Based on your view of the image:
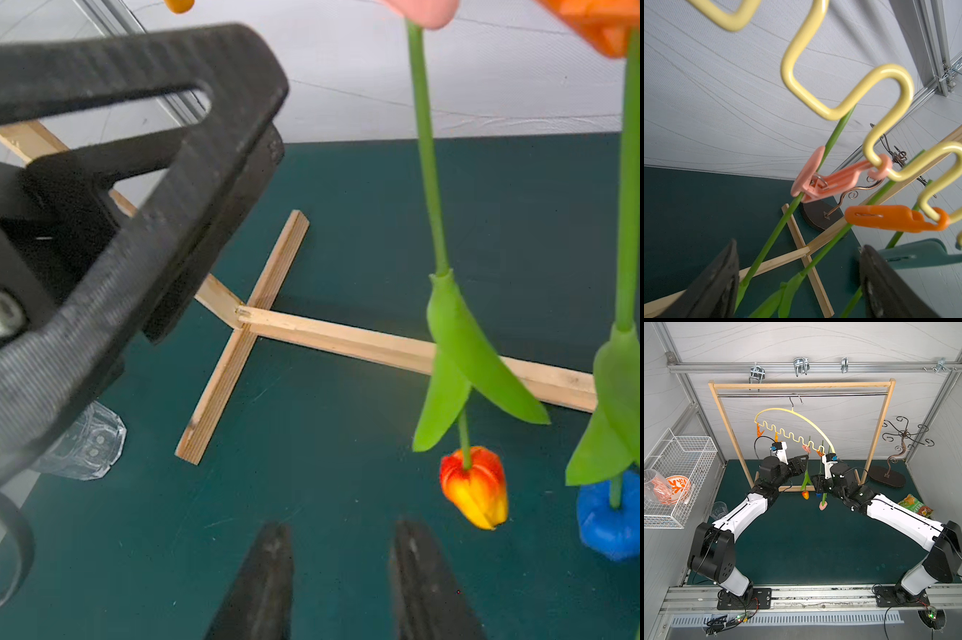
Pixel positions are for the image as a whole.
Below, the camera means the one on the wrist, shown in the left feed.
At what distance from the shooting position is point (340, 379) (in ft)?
1.49

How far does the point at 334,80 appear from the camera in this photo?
547 millimetres

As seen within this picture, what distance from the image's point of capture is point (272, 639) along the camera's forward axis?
7.5 cm

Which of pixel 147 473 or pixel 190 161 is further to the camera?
pixel 147 473

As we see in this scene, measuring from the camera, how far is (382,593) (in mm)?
355

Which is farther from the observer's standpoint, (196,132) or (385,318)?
(385,318)

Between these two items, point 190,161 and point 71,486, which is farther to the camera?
point 71,486

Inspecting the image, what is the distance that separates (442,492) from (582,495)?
94 millimetres

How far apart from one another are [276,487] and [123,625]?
169 mm

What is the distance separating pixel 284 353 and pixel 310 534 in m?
0.17

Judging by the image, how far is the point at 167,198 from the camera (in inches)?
3.27

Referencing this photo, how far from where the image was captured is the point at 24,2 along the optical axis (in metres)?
0.53

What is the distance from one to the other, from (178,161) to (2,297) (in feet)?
0.12

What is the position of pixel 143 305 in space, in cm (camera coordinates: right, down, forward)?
(-3.2, -0.3, 8.8)

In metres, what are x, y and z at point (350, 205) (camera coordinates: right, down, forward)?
(0.037, -0.127, 0.564)

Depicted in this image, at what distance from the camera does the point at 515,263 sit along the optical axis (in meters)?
0.43

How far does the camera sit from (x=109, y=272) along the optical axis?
0.270ft

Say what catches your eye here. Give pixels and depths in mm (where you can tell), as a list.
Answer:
- blue tulip (618, 517): 294 mm
- orange tulip (474, 485)
